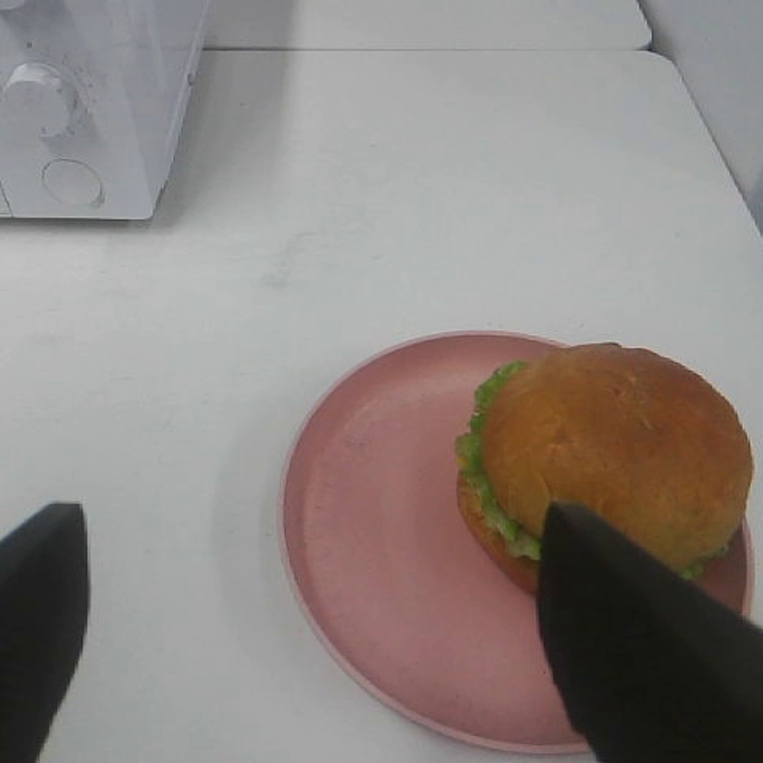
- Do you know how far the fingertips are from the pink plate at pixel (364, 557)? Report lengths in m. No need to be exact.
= 0.26
